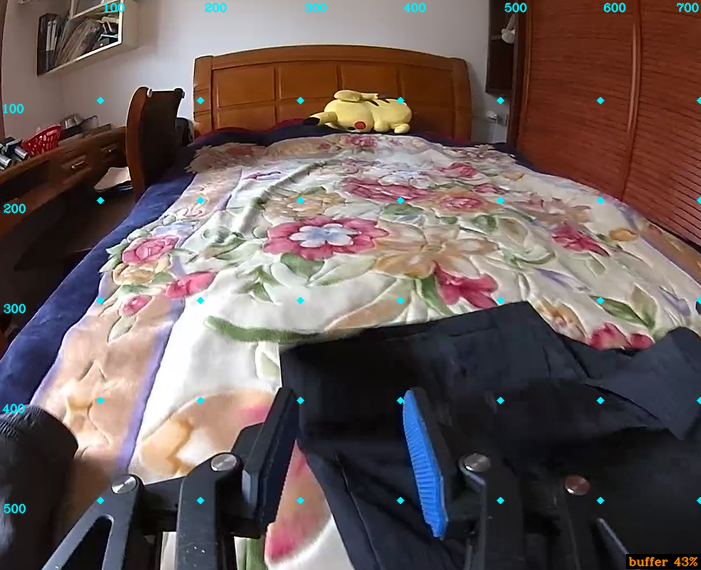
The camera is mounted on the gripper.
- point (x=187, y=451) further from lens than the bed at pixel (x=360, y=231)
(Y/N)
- N
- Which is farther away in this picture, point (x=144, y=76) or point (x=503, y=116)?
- point (x=503, y=116)
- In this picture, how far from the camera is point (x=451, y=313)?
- about 39.1 cm
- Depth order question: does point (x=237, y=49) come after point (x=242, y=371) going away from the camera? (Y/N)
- Y
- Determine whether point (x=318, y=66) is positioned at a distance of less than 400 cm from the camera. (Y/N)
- Y
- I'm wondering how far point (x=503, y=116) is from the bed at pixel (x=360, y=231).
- about 177.2 cm
